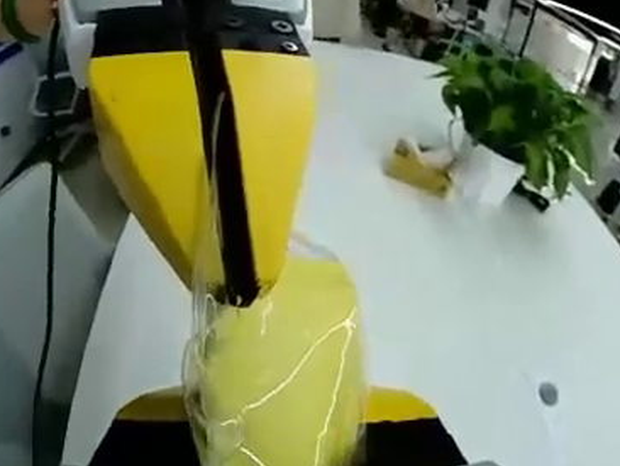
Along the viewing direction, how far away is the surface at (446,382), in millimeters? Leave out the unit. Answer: 393
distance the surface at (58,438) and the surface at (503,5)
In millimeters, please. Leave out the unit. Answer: 6437
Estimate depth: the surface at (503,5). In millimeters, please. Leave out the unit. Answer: 4199
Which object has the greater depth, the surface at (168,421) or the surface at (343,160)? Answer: surface at (343,160)
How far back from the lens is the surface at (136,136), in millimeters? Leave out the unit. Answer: 58
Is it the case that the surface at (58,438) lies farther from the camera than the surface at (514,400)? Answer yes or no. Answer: no
